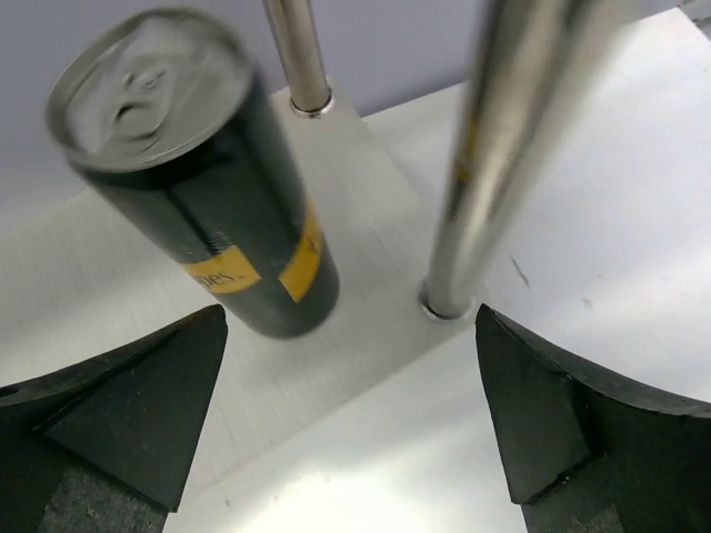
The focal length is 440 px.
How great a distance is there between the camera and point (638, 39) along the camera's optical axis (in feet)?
1.204

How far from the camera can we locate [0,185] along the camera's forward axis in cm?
29.1

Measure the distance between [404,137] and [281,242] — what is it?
0.222m

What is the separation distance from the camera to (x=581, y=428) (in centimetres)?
7.5

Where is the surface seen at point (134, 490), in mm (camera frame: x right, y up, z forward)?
(-49, -49, 93)

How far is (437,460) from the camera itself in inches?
10.35

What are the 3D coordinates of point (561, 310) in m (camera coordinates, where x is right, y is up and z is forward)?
(0.131, -0.031, 0.290)

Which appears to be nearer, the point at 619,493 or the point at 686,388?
the point at 619,493

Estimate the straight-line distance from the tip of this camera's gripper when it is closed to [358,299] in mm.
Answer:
84

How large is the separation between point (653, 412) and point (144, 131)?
0.366ft

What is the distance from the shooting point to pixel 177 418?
0.112 meters

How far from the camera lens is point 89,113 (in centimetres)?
10.2

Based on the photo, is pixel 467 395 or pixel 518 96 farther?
pixel 467 395

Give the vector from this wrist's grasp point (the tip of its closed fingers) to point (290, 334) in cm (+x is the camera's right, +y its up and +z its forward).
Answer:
(-3.2, -1.7, 7.0)

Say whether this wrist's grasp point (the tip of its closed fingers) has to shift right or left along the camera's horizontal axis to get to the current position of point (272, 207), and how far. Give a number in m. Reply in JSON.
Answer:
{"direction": "left", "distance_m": 0.023}

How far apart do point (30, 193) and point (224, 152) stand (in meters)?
0.282

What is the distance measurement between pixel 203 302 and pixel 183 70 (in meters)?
0.153

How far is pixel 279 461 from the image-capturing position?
26.8cm

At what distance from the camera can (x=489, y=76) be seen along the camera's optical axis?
84 millimetres

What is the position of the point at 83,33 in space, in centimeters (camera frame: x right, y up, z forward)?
(-14.9, 12.3, 23.0)

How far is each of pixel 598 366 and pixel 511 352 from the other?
2.2 cm

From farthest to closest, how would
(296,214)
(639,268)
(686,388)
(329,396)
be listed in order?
(639,268)
(686,388)
(329,396)
(296,214)

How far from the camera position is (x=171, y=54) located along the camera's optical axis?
108 millimetres

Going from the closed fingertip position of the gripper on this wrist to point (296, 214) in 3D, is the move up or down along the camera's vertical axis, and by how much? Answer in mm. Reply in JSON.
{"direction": "up", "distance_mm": 36}

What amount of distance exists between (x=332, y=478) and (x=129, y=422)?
19.9 centimetres

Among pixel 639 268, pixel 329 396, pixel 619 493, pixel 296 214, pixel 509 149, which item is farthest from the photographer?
pixel 639 268

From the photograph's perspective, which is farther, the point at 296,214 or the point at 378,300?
the point at 378,300
